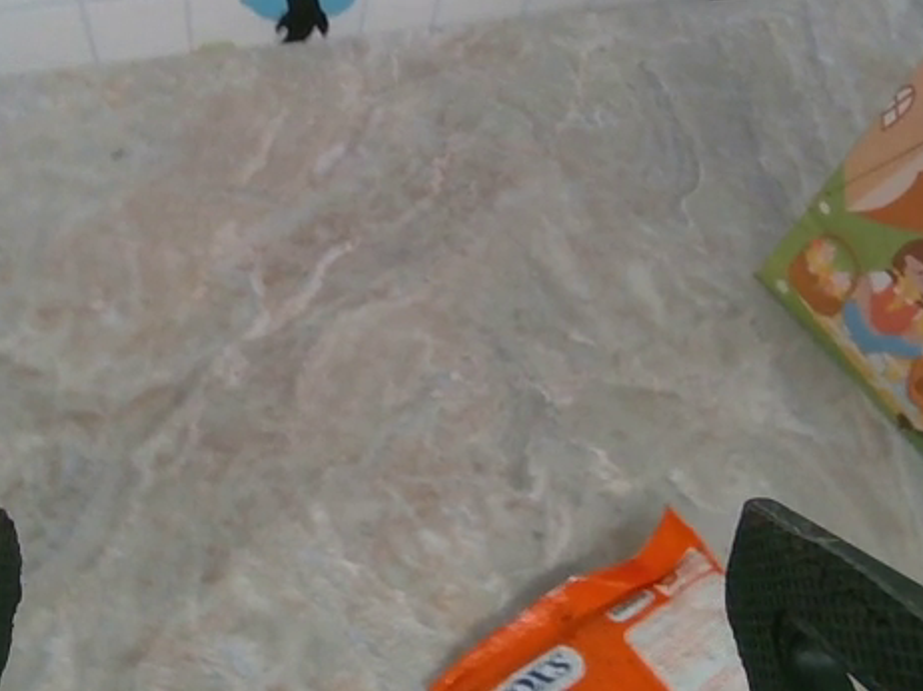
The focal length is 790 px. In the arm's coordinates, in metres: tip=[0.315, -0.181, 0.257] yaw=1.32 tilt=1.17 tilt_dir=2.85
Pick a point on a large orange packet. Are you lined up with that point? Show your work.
Large orange packet: pixel (620, 660)
Where the gripper would land, going straight down: below the picture
Gap right in the picture ≈ 0.117 m
Gap up in the picture ≈ 0.042 m
Picture right, in the arm's axes = (cos(yaw), sin(yaw)) = (cos(1.32), sin(1.32)) = (0.248, 0.969)
Picture up, in the arm's axes = (-sin(yaw), cos(yaw)) = (-0.969, 0.248)
Move = gap right × picture right + gap up × picture up = 0.117 × (0.248, 0.969) + 0.042 × (-0.969, 0.248) = (-0.012, 0.124) m
New position = tip + move = (0.315, -0.181) + (-0.012, 0.124) = (0.303, -0.057) m
Length of the move = √((-0.012)² + 0.124²) = 0.125 m
Lined up (within 0.02 m)? 0.125 ≥ 0.02, so no
